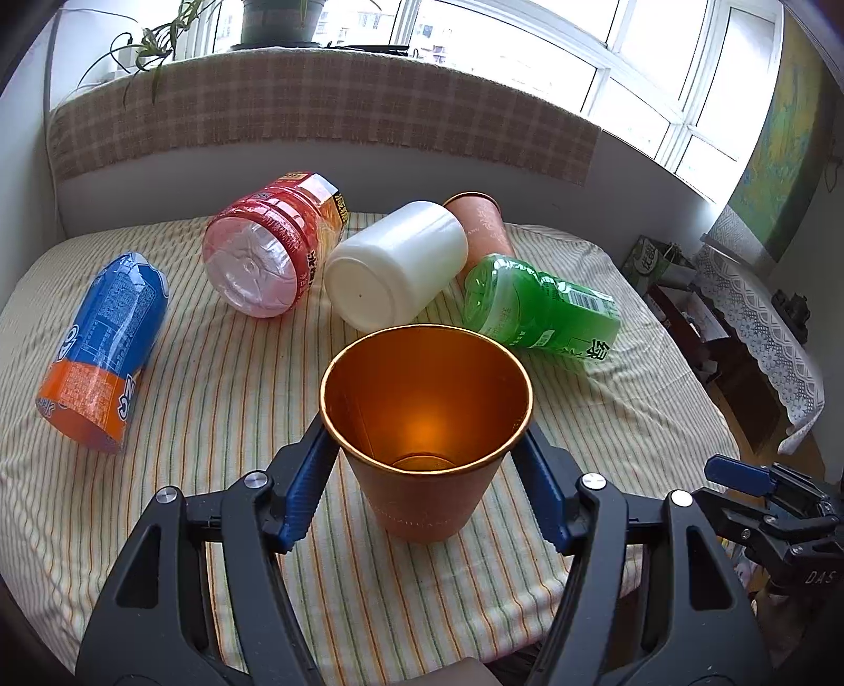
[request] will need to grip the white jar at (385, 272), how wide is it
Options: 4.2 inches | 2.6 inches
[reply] 2.6 inches
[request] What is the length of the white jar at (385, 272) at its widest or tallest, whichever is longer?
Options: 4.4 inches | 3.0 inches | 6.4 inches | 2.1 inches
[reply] 4.4 inches
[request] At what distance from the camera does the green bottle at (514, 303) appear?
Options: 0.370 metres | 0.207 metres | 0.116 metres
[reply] 0.207 metres
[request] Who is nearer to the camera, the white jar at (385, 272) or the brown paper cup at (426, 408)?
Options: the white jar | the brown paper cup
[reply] the brown paper cup
